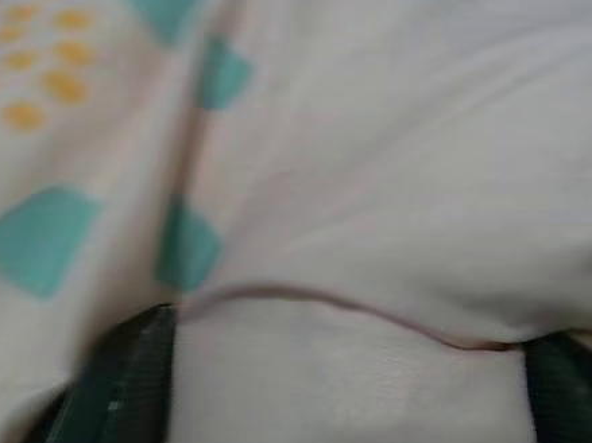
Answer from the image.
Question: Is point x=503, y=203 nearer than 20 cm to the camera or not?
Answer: Yes.

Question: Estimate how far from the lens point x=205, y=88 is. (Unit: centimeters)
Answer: Approx. 10.8 cm.

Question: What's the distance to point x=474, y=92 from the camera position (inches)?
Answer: Approx. 3.9 in.

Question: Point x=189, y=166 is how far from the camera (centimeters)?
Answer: Approx. 10.3 cm.

